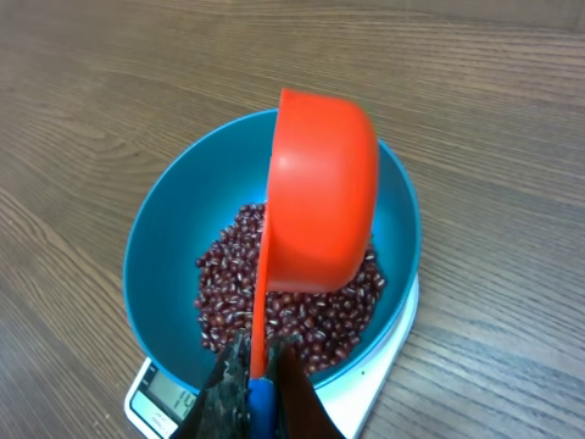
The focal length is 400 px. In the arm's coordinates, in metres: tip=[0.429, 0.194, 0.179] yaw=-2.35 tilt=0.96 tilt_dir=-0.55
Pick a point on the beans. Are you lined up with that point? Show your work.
Beans: at (296, 310)
Where the gripper would land if lowered straight down: (354, 403)
Offset right in the picture ≈ -0.023 m
Offset up in the picture ≈ 0.048 m
Picture right, in the arm's axes = (cos(yaw), sin(yaw)) = (cos(-2.35), sin(-2.35)) = (-0.703, -0.711)
Picture up, in the arm's axes = (-sin(yaw), cos(yaw)) = (0.711, -0.703)
Move = offset right × picture right + offset up × picture up = -0.023 × (-0.703, -0.711) + 0.048 × (0.711, -0.703) = (0.050, -0.017) m
Target = tip + move = (0.429, 0.194) + (0.050, -0.017) = (0.479, 0.177) m
Length of the move = √(0.050² + (-0.017)²) = 0.053 m
Lined up (within 0.02 m)? 0.053 ≥ 0.02, so no
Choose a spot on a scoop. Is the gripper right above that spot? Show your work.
Scoop: at (322, 189)
Where the gripper would land if lowered straight down: (354, 403)
Offset right in the picture ≈ 0.019 m (measured parallel to the ground, though from here the point appears left of the landing spot)
Offset up in the picture ≈ 0.033 m
Picture right, in the arm's axes = (cos(yaw), sin(yaw)) = (cos(-2.35), sin(-2.35)) = (-0.703, -0.711)
Picture up, in the arm's axes = (-sin(yaw), cos(yaw)) = (0.711, -0.703)
Move = offset right × picture right + offset up × picture up = 0.019 × (-0.703, -0.711) + 0.033 × (0.711, -0.703) = (0.010, -0.037) m
Target = tip + move = (0.429, 0.194) + (0.010, -0.037) = (0.439, 0.157) m
Length of the move = √(0.010² + (-0.037)²) = 0.038 m
Lined up (within 0.02 m)? 0.038 ≥ 0.02, so no
